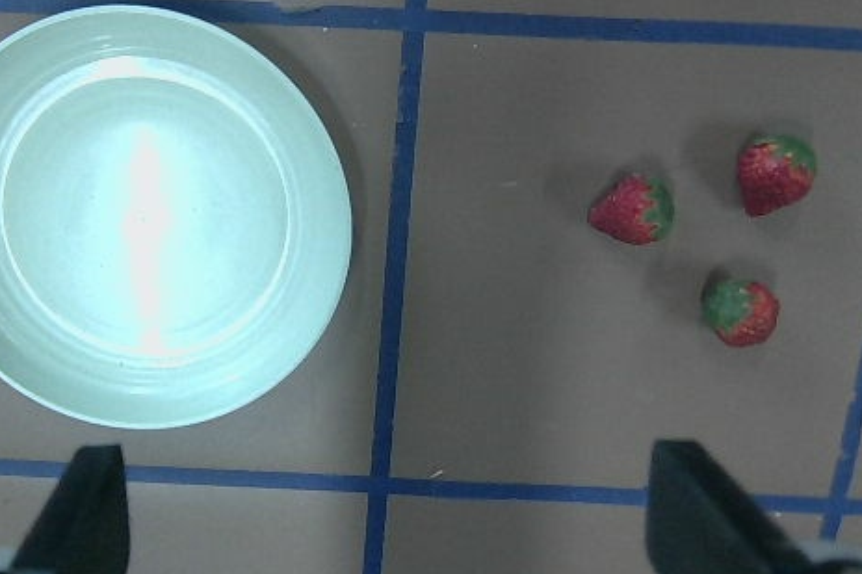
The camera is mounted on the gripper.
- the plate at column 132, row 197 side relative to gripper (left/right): left
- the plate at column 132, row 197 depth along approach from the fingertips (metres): 0.26
